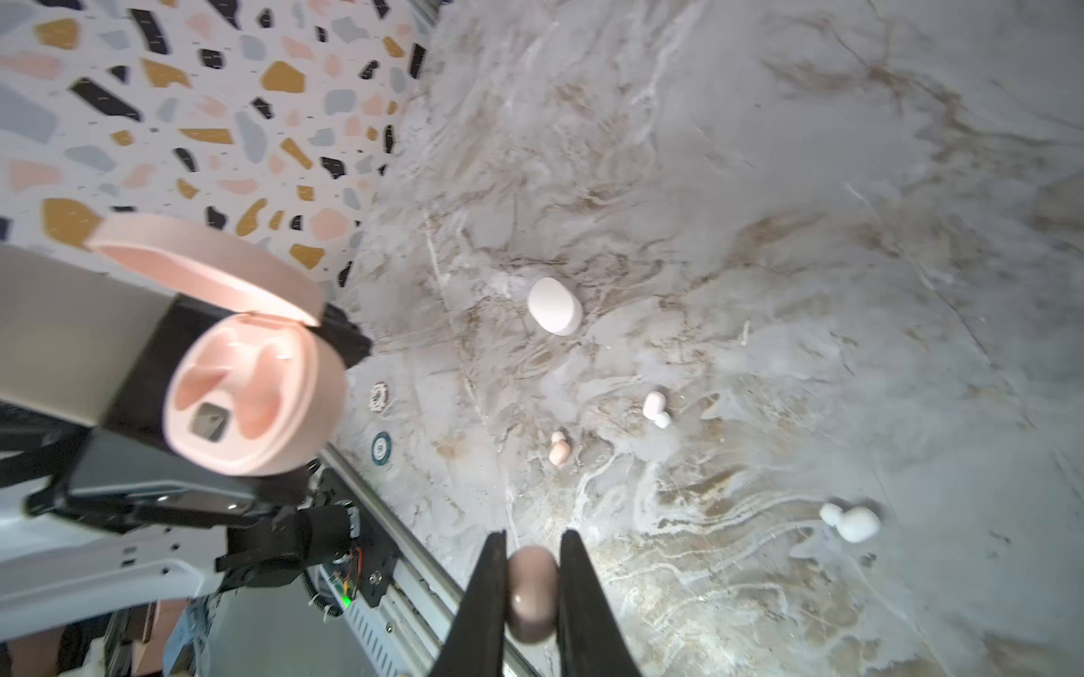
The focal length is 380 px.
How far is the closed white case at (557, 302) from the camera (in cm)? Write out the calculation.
Actual size ≈ 4.2 cm
Edges: (539, 324), (569, 290)
Apparent size = √((569 − 539)² + (324 − 290)²) = 45 px
Distance = focal length × actual size ÷ apparent size = 380 × 4.2 ÷ 45 = 35.5 cm
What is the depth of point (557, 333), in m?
0.382
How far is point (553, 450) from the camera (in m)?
0.344
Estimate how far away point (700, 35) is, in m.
0.362
